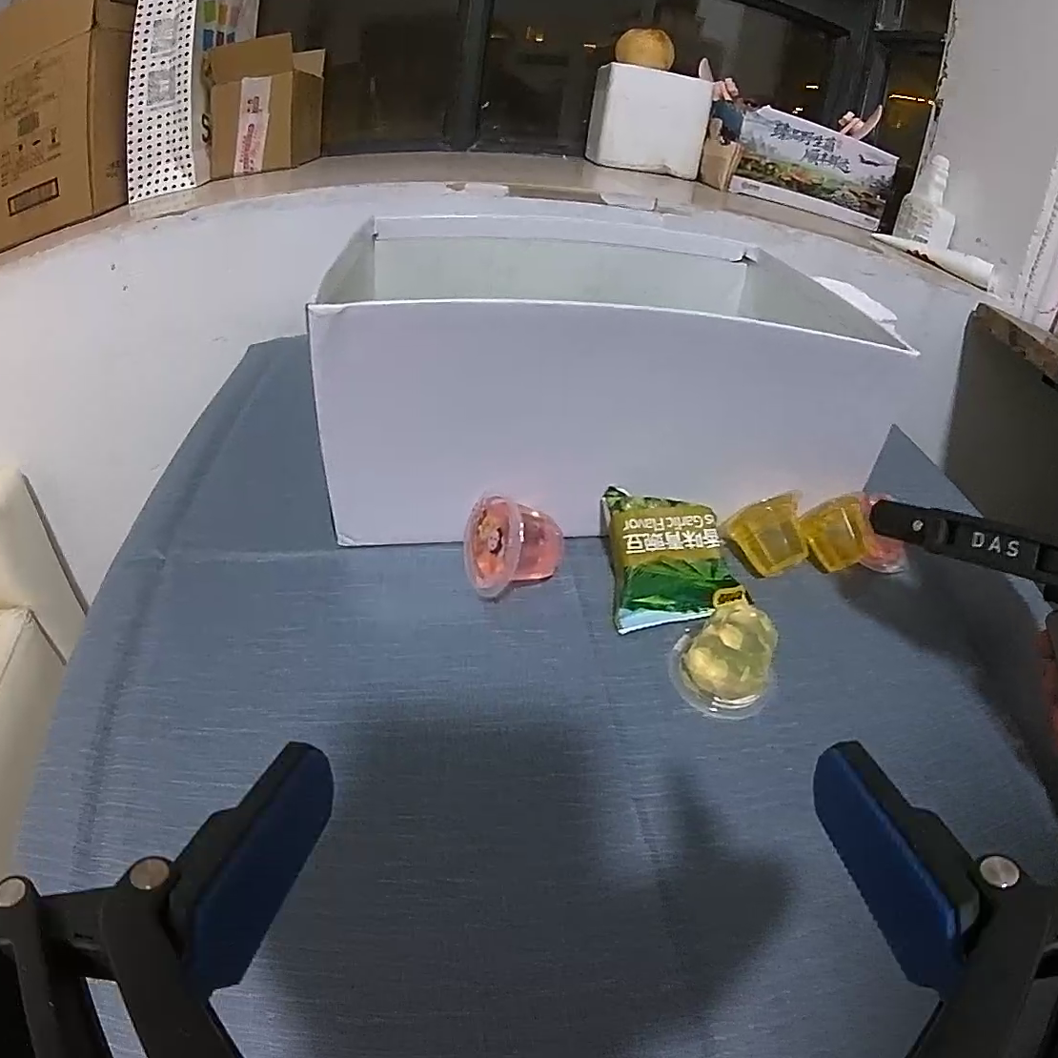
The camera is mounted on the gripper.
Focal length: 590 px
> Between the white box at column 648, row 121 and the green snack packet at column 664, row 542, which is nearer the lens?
green snack packet
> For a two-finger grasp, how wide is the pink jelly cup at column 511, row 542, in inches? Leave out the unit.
1.7
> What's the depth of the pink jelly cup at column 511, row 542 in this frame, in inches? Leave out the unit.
9.5
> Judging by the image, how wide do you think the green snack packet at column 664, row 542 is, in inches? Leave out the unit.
2.0
